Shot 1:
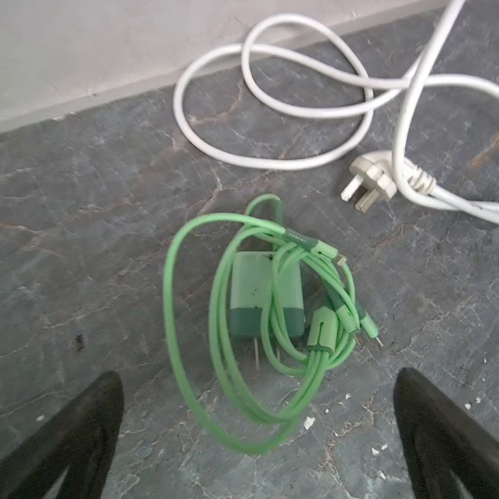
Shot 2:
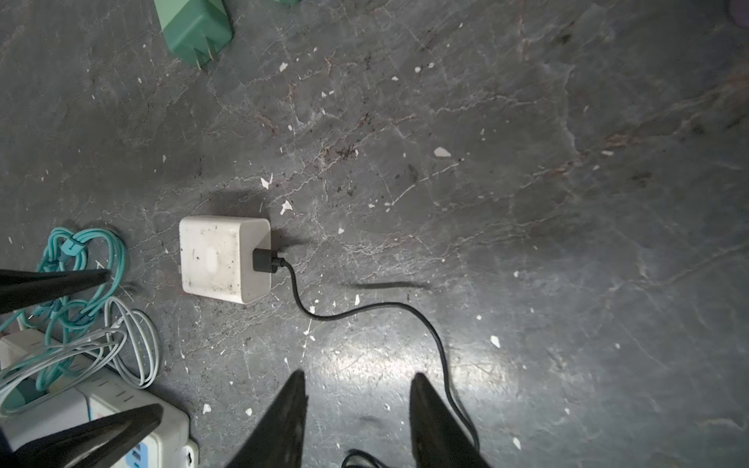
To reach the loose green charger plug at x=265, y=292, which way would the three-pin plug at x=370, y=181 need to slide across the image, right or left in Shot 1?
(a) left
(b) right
(a) left
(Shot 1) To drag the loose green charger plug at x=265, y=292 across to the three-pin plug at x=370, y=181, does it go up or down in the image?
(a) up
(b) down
(a) up
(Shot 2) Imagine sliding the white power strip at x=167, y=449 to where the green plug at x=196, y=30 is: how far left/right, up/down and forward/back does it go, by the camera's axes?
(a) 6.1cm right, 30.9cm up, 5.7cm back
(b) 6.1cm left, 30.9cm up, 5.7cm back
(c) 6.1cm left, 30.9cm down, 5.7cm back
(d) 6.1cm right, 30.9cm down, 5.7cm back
(a) 6.1cm right, 30.9cm up, 5.7cm back
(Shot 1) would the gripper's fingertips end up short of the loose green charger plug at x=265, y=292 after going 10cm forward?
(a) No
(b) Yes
(a) No
